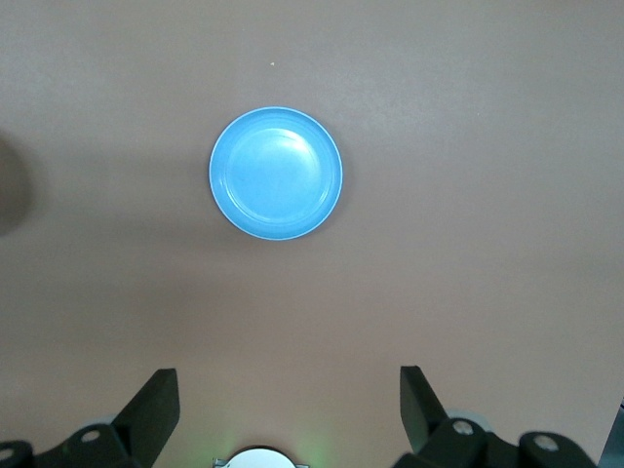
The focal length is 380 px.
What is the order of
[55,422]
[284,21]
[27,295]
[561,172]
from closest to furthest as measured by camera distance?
[284,21] < [561,172] < [27,295] < [55,422]

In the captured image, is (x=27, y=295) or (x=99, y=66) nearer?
(x=99, y=66)

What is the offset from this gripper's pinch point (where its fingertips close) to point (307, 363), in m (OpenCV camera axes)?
(-0.001, 0.168, 0.507)

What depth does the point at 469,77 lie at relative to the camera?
0.54m

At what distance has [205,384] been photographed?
26.76 inches

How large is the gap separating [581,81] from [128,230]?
0.72 m

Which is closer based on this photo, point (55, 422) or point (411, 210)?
point (411, 210)

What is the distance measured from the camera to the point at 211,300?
0.63m

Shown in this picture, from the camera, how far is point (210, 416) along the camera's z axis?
2.296 feet

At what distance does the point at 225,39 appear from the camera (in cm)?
52.4

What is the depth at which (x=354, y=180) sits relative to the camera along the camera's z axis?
0.58m

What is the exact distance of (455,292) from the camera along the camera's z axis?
638mm

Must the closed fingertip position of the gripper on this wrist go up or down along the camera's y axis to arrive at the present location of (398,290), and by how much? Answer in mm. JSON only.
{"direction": "down", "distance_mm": 32}

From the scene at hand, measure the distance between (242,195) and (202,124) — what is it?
0.390ft

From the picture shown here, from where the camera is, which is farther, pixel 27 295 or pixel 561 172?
pixel 27 295

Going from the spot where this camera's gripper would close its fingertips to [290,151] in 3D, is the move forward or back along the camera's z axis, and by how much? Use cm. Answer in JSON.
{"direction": "forward", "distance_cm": 40.0}

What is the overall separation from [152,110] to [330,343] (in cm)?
47.0

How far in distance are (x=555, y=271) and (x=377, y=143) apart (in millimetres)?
375

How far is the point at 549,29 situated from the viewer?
52.9 cm

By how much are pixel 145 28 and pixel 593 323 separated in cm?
86.2

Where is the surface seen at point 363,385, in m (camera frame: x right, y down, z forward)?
(0.089, 0.274, 0.686)

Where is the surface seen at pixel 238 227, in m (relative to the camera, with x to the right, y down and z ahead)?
(-0.121, -0.013, 0.600)

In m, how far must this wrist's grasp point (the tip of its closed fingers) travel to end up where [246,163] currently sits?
0.45

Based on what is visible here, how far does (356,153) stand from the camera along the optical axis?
0.57 metres

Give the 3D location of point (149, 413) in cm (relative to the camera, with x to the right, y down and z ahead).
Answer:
(-5.4, 5.8, 12.2)

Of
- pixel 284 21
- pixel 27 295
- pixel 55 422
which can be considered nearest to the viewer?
pixel 284 21

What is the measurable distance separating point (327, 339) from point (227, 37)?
1.638 ft
